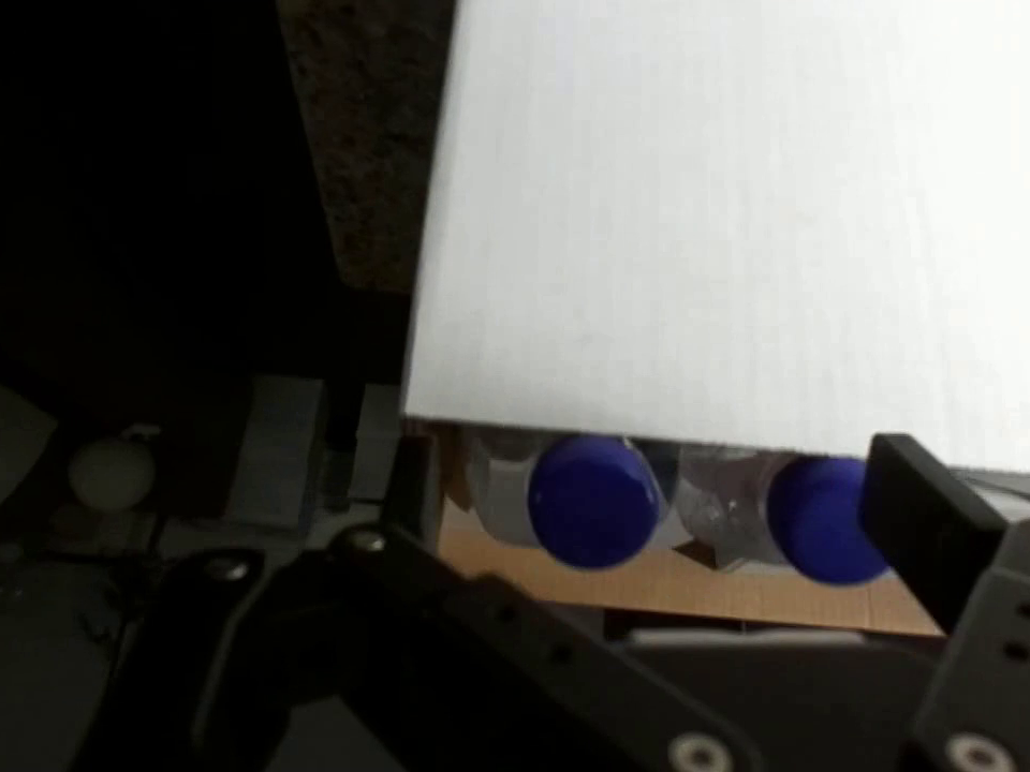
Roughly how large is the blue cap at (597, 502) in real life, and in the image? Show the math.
Physical size ≈ 3.1 cm
Endpoints: (528, 502), (661, 502)
Size in the image = 661 − 528 = 133 px
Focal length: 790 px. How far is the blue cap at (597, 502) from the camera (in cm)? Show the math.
Distance from the camera = focal length × physical size / size in the image = 790 × 3.1 / 133 = 18.4 cm
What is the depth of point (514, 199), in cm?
21.8
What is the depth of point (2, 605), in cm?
339.0
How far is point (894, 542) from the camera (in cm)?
14.8
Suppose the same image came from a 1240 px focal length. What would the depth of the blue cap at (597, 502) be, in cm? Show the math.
Distance from the camera = focal length × physical size / size in the image = 1240 × 3.1 / 133 = 28.9 cm
